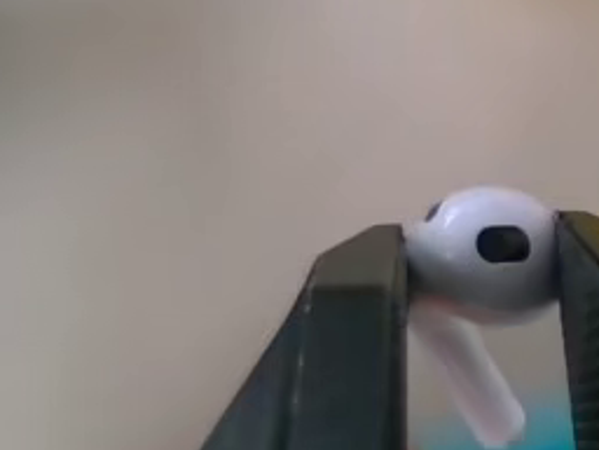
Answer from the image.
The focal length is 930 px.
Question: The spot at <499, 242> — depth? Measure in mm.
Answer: 98 millimetres

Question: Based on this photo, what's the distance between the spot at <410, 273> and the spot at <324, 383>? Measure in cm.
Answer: 3.3 centimetres

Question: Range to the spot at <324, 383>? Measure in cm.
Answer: 6.9 centimetres

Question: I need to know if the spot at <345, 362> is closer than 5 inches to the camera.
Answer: Yes

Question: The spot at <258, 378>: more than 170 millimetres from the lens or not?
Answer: No

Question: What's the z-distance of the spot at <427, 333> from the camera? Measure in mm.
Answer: 104 millimetres

